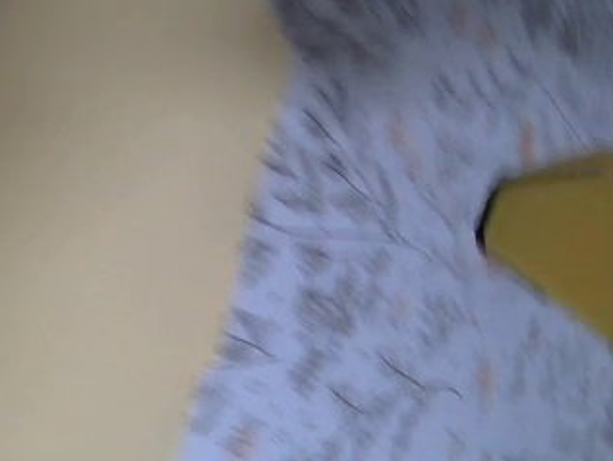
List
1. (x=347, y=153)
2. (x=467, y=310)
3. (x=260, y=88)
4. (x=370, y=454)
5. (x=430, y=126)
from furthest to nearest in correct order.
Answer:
(x=467, y=310) → (x=430, y=126) → (x=370, y=454) → (x=347, y=153) → (x=260, y=88)

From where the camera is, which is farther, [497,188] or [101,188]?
[101,188]

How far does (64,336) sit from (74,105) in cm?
5.3

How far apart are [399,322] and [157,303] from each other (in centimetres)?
13.0

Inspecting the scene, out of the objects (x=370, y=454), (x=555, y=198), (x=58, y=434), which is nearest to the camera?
(x=555, y=198)

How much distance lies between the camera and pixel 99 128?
0.574ft

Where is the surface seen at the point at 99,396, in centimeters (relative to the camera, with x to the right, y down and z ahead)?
(-5.0, 4.0, 17.8)

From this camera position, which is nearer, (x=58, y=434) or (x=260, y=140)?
(x=58, y=434)

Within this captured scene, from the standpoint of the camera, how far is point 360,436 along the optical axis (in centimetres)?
27.9

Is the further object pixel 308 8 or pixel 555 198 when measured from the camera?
pixel 308 8

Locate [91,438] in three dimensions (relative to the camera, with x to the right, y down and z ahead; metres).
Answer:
(-0.052, 0.051, 0.177)

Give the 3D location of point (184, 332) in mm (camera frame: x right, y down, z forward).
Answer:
(-33, 28, 202)

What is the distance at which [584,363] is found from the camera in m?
0.49

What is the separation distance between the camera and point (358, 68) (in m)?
0.27

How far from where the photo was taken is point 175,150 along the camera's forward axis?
0.20m

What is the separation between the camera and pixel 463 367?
13.66 inches

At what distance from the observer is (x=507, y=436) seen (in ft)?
1.30

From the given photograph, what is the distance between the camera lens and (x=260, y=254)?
0.23 meters

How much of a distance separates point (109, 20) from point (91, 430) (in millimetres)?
99

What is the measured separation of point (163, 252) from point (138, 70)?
0.153 feet

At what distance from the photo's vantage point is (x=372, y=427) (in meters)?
0.28

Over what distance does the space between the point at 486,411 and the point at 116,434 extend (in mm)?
233

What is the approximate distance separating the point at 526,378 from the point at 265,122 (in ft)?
0.83
